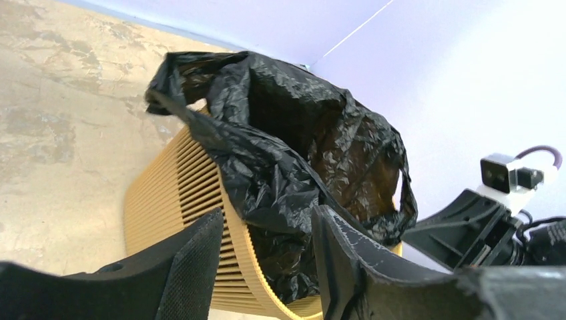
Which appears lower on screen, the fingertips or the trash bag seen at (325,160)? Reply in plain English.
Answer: The fingertips are lower in the 2D image.
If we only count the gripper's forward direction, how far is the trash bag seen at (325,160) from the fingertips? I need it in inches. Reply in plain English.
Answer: The approach depth from the fingertips to the trash bag seen at (325,160) is about 6.1 inches.
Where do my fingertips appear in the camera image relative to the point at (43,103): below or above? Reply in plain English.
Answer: The fingertips appear below the point at (43,103) in the camera image.
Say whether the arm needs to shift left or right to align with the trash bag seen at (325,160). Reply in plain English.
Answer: To bring the tool in line with the trash bag seen at (325,160), nudge it right.
